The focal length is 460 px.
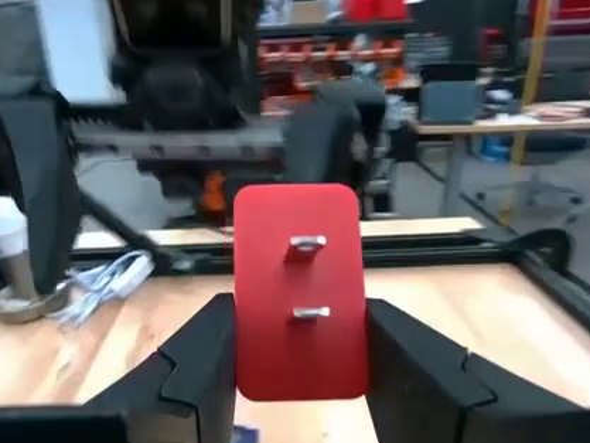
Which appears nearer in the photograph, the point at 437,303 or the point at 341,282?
the point at 341,282

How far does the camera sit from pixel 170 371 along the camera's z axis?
0.065 meters

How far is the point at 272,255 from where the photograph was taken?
9.8 centimetres

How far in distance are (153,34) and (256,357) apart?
144mm

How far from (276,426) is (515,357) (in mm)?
224

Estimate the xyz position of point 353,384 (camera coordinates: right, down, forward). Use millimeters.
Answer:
(12, 34, 94)

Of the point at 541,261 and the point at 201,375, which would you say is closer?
the point at 201,375

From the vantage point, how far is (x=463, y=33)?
251.1cm

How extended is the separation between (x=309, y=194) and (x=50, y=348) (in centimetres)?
41.9

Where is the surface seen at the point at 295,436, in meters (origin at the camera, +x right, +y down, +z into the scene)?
(-0.001, 0.160, 0.336)

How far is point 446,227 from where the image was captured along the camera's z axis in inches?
25.80

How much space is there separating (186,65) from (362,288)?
0.438ft

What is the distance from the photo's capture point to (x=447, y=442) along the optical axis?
2.58 inches

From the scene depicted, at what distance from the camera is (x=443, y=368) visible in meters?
0.070

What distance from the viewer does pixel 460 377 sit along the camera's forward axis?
0.067 m

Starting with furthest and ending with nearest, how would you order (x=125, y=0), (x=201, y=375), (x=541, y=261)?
(x=541, y=261)
(x=125, y=0)
(x=201, y=375)

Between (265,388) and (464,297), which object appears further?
(464,297)

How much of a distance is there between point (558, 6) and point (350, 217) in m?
3.752

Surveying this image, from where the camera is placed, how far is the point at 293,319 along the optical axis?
9.5 centimetres

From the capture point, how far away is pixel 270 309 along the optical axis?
96 millimetres

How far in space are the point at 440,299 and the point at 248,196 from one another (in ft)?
1.459

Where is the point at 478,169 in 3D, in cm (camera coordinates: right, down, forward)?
(127.8, -36.4, 334.5)

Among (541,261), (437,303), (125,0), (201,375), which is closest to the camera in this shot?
(201,375)
